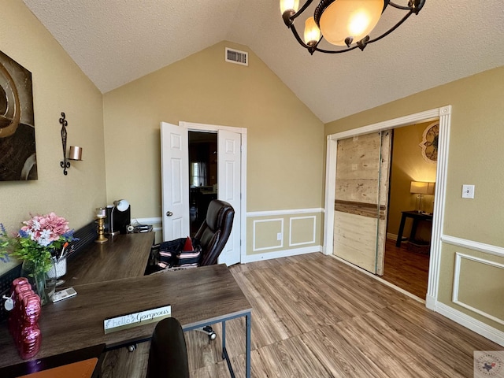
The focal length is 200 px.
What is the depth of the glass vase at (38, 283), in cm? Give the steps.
Edge pixels: (41, 266), (42, 305)
Physical size ≈ 18.1 cm
Apparent size = sqrt((42 - 41)^2 + (305 - 266)^2) = 39 px
Depth = focal length * physical size / apparent size = 200 * 18.1 / 39 = 92.8 cm
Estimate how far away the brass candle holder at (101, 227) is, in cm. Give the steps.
Edge pixels: (101, 207), (101, 243)
Physical size ≈ 33.8 cm
Apparent size = 243 - 207 = 36 px
Depth = focal length * physical size / apparent size = 200 * 33.8 / 36 = 187.8 cm
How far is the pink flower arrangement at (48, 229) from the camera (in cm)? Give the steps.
Edge pixels: (18, 235), (69, 225)
Physical size ≈ 24.3 cm
Apparent size = sqrt((69 - 18)^2 + (235 - 225)^2) = 52 px
Depth = focal length * physical size / apparent size = 200 * 24.3 / 52 = 93.5 cm
